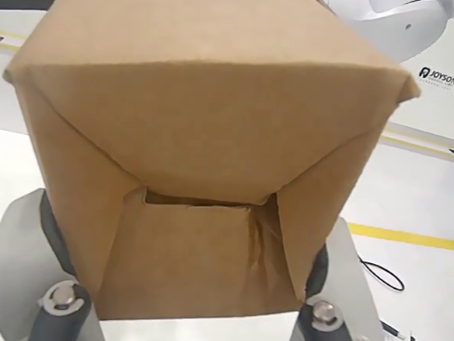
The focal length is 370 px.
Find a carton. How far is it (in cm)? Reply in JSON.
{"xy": [197, 68], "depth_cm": 7.0}
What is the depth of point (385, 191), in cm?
233.9
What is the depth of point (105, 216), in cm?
9.3
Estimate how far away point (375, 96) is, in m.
0.075
